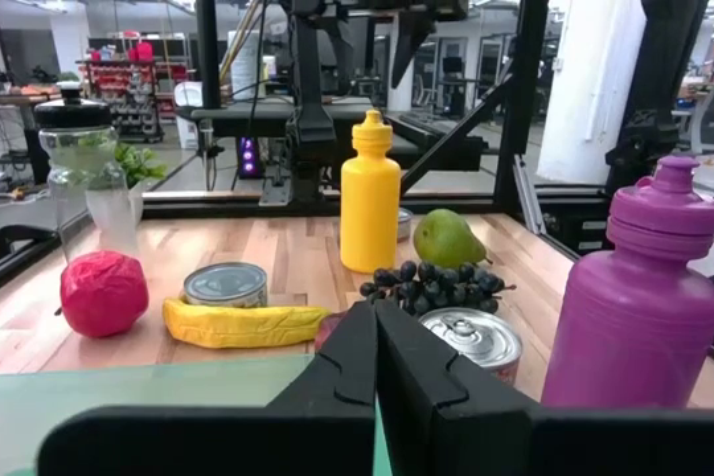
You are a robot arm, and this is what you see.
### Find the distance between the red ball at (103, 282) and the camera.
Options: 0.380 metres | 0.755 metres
0.380 metres

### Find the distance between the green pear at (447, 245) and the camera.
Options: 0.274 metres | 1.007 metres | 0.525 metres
0.525 metres

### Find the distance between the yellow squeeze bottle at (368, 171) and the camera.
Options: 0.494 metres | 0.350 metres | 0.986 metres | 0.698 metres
0.494 metres

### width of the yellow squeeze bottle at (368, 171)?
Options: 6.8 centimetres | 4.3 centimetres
6.8 centimetres

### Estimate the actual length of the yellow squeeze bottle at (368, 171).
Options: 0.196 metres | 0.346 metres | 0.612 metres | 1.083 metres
0.196 metres

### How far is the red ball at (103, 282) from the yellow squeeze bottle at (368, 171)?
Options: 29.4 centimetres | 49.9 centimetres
29.4 centimetres

